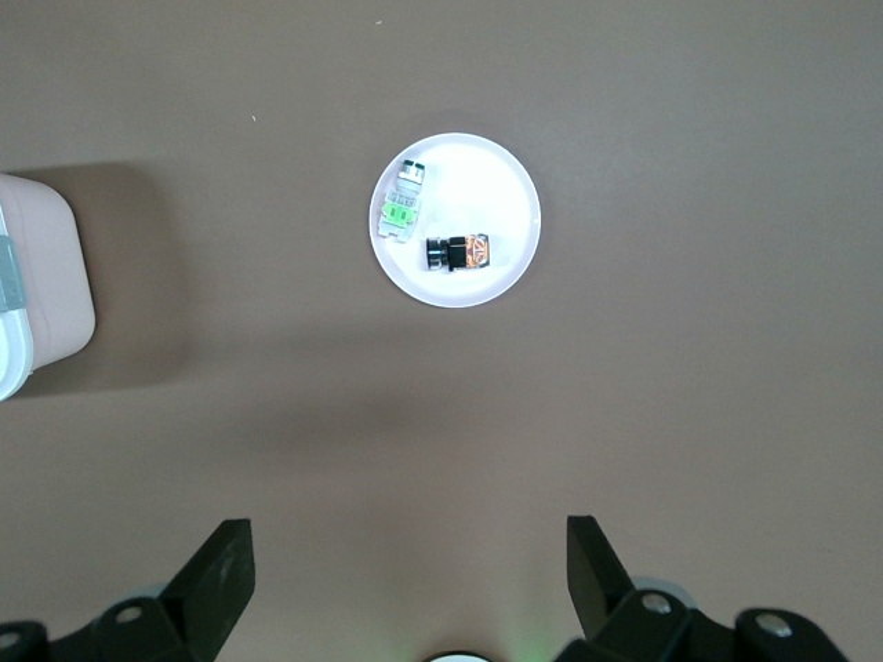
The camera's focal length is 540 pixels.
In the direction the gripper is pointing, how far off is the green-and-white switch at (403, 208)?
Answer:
Around 41.6 centimeters to go.
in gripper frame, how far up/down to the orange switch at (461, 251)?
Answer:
Move the gripper 9.9 centimeters up.
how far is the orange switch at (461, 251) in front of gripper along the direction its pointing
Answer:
The orange switch at (461, 251): 42.5 centimeters.
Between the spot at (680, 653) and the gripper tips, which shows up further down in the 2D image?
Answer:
The spot at (680, 653) is further down in the 2D image.
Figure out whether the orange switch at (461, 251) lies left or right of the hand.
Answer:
I'd say right.
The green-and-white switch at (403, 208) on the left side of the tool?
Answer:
yes
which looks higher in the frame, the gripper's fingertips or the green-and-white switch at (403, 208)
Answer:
The green-and-white switch at (403, 208) is higher in the frame.
